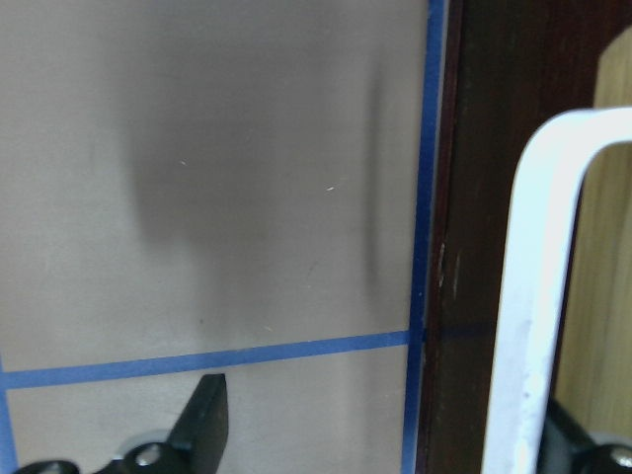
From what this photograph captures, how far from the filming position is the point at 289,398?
29.2cm

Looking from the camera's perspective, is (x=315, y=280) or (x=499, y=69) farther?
(x=315, y=280)

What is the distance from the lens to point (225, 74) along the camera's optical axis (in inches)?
9.41

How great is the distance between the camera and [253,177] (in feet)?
0.83

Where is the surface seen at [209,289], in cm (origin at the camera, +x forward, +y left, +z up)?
(26.3, 6.5, -3.1)

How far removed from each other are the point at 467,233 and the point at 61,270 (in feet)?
0.71

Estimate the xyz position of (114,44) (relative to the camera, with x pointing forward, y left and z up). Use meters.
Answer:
(0.223, 0.102, 0.093)

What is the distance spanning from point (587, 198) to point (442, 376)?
0.572ft

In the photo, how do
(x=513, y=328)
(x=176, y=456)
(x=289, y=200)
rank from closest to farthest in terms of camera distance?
(x=176, y=456) < (x=513, y=328) < (x=289, y=200)

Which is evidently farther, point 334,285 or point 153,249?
point 334,285

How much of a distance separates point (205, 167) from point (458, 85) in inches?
5.62

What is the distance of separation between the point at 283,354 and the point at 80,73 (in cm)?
18.7

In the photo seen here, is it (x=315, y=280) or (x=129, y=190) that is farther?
(x=315, y=280)

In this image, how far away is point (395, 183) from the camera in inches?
10.80

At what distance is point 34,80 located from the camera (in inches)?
8.60

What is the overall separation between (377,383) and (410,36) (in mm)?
214

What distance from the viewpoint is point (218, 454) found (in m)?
0.13

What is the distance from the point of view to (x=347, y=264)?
0.918 feet

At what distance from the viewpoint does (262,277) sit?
26.9 cm

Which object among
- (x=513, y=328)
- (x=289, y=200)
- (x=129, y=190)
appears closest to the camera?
(x=513, y=328)

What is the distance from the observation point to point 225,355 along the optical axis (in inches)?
10.79

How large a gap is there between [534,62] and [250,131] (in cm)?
14.1

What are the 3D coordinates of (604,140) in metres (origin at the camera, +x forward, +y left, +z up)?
(0.133, -0.081, 0.027)
